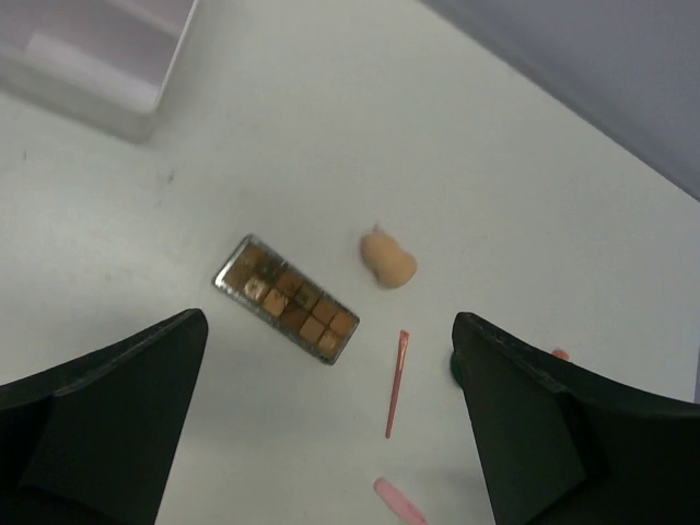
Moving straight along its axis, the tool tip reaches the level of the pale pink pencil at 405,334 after 13.9 centimetres.
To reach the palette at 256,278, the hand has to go left.
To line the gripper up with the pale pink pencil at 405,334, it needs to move 6.4 centimetres to the right.
